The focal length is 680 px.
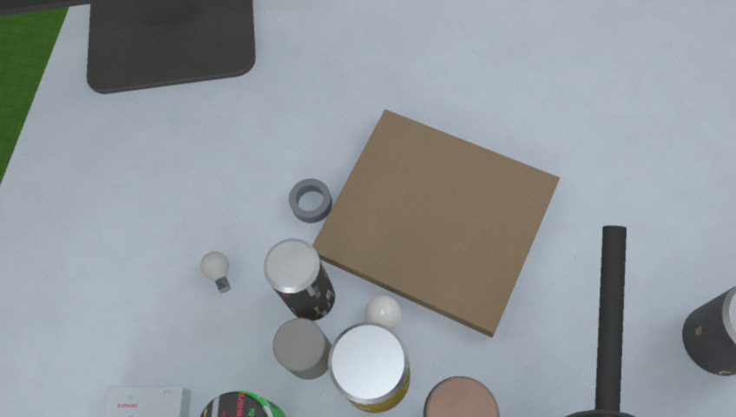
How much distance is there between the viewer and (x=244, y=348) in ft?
2.424

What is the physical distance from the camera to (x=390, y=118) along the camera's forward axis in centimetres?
80.1

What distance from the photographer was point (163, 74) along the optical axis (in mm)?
863

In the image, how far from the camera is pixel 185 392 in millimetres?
706

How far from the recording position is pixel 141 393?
0.701 metres

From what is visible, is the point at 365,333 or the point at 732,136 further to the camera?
the point at 732,136

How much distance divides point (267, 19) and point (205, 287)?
36.5cm

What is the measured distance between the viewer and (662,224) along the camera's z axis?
2.479ft

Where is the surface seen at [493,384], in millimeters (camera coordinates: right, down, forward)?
(131, 183, 706)

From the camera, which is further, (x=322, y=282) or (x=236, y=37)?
(x=236, y=37)

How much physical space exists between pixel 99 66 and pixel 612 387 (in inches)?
28.11

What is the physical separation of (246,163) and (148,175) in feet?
0.393

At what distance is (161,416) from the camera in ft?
2.267

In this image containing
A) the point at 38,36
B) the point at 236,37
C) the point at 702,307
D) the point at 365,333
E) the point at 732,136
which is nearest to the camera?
the point at 365,333

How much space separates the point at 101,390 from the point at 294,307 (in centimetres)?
24.3

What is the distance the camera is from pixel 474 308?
71.2 cm

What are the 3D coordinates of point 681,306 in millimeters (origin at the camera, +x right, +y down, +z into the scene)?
(334, 104, 722)

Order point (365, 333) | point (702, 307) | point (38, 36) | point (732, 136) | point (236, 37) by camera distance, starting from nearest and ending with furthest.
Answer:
point (365, 333) → point (702, 307) → point (732, 136) → point (236, 37) → point (38, 36)

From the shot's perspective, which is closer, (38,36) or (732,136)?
(732,136)

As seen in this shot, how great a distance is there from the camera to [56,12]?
193.2 cm

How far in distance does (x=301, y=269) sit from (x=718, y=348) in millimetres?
397

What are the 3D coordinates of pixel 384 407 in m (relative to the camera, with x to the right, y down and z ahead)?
(0.016, 0.192, 0.655)

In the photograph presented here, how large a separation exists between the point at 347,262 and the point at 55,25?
5.137 feet
